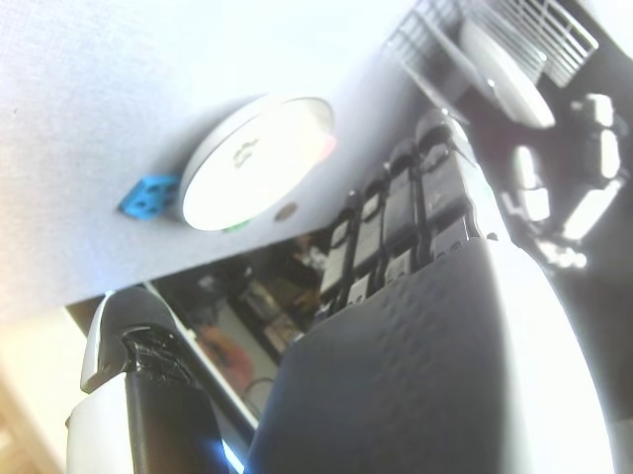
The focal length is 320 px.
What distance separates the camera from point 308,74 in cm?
29.5

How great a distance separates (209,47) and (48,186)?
0.434ft

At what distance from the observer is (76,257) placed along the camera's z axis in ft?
0.908

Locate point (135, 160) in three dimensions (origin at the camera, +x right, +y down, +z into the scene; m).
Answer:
(-0.147, -0.067, 0.234)

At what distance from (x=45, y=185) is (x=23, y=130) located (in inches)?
1.82

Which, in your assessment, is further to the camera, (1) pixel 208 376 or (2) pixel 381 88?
(1) pixel 208 376

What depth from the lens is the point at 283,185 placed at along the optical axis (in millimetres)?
417

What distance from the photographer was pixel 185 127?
9.55 inches

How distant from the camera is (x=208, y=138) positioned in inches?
9.40

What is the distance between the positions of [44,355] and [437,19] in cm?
69.6

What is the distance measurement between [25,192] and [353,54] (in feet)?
0.951

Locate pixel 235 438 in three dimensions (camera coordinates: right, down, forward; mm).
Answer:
(-182, 331, 576)

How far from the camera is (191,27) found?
182 millimetres

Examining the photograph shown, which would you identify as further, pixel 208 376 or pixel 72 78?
pixel 208 376

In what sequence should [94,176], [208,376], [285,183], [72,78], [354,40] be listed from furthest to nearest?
[208,376] > [285,183] > [354,40] > [94,176] > [72,78]

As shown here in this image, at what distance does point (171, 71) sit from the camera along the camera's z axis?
0.642ft

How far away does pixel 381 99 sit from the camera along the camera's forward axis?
457 millimetres

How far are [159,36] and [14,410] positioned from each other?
22.61 inches

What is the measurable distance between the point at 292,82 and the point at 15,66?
19.4 centimetres

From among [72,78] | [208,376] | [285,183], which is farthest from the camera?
[208,376]

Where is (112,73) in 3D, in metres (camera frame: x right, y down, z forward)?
(-0.121, -0.096, 0.172)

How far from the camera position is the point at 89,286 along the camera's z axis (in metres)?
0.328

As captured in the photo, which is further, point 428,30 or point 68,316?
point 68,316
